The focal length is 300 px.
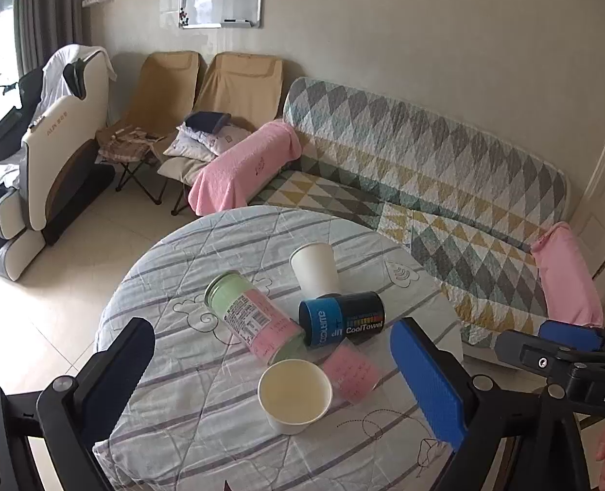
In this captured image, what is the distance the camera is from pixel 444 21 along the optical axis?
99.8 centimetres

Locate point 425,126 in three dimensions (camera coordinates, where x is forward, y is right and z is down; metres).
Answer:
(1.239, 0.590, -0.546)

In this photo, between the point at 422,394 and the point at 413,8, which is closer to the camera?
the point at 422,394

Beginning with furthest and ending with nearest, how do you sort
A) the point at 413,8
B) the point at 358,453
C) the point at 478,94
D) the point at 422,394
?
the point at 478,94 → the point at 413,8 → the point at 358,453 → the point at 422,394

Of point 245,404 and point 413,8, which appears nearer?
point 245,404

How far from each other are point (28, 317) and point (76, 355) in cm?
39.3

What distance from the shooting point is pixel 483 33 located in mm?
952

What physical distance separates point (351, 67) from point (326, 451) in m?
1.550

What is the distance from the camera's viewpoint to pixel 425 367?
0.289 ft

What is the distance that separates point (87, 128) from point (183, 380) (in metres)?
1.756

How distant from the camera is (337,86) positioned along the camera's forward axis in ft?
4.413

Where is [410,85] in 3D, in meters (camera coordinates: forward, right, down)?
(1.269, 0.557, -0.782)

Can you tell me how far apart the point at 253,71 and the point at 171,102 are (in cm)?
60.6

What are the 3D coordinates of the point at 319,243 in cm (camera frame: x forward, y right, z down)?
(46.0, 2.7, -0.3)

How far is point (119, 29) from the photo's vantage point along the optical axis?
1.487m

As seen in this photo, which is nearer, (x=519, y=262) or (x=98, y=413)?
(x=98, y=413)

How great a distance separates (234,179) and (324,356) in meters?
0.770

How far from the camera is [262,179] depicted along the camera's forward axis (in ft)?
3.974

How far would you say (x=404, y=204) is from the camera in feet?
4.491

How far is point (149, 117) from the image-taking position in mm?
1677

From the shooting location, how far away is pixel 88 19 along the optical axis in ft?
4.765

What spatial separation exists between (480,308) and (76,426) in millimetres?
1165

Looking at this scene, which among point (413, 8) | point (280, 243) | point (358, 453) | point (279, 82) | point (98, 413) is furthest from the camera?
point (279, 82)
